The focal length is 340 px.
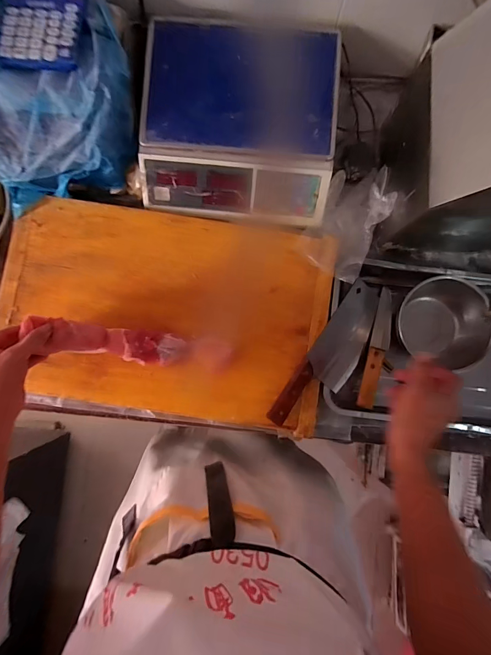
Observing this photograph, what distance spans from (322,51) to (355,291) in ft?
1.332

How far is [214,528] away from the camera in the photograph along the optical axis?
0.416 metres

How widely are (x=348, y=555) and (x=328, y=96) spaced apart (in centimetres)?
71.3

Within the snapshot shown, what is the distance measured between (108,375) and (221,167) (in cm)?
41.3

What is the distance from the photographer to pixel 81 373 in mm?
595

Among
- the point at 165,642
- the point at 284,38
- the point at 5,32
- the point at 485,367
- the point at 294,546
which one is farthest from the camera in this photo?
the point at 485,367

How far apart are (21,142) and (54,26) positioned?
0.577 ft

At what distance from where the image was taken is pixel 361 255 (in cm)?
61.8

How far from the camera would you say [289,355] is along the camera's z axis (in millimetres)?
615

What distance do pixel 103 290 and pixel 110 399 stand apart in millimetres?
195

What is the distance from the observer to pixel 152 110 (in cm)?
57.2

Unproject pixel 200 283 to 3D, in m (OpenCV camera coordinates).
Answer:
(-0.083, -0.080, 0.626)

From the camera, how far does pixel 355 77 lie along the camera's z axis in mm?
698

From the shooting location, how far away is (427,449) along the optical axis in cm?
44.6

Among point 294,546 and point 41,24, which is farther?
point 41,24

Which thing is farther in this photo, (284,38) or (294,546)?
(284,38)

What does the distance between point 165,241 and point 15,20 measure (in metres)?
0.377

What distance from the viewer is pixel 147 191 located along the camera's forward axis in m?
0.628

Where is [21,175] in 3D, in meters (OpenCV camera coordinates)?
(-0.390, -0.264, 0.597)

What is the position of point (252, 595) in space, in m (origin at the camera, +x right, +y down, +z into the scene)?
(0.006, 0.241, 0.309)

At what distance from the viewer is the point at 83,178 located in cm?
60.0

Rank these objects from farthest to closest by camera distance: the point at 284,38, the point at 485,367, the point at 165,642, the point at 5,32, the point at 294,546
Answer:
1. the point at 485,367
2. the point at 284,38
3. the point at 5,32
4. the point at 294,546
5. the point at 165,642

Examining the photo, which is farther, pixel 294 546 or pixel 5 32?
pixel 5 32
